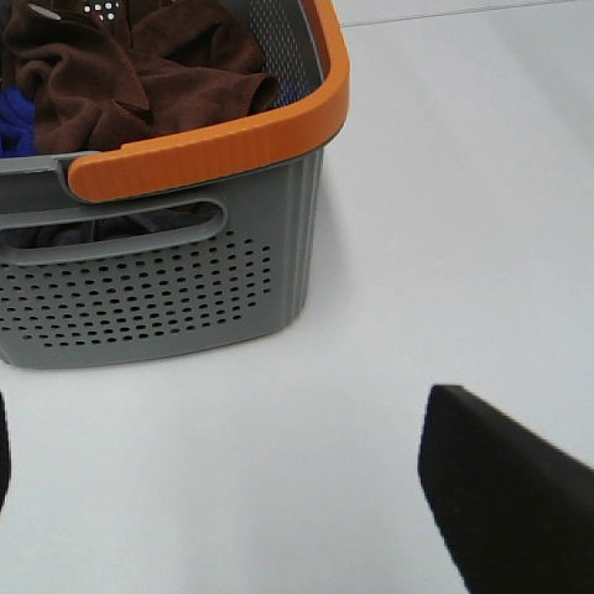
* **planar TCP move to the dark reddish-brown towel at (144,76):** 49 millimetres left and 44 millimetres up.
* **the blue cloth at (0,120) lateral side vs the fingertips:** Left.
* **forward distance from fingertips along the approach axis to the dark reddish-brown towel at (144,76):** 399 millimetres.
